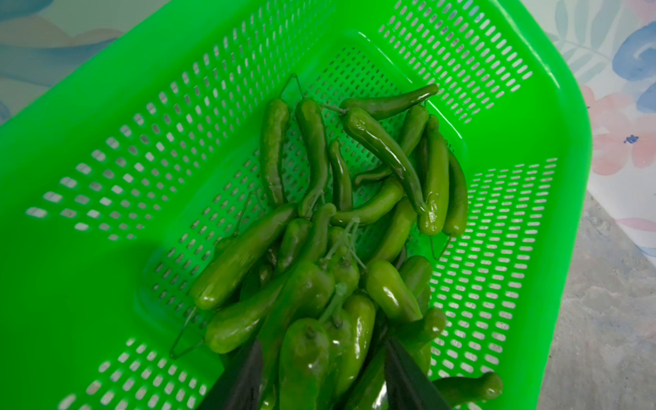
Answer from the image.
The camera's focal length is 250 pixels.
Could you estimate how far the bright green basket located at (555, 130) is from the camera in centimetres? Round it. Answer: 22 cm
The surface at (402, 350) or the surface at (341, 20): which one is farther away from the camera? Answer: the surface at (341, 20)
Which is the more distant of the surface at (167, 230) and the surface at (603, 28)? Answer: the surface at (603, 28)
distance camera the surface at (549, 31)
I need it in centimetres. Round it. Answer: 30 cm
